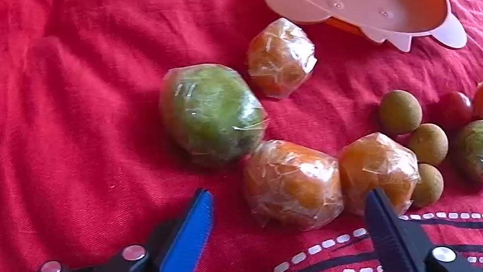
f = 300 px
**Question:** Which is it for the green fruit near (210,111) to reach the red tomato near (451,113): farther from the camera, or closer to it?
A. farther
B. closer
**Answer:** A

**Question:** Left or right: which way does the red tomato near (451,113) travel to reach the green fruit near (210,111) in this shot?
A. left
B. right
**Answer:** A

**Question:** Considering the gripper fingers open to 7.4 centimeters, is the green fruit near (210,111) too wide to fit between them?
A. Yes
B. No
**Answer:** B

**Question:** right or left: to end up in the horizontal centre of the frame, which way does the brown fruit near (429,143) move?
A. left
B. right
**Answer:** A

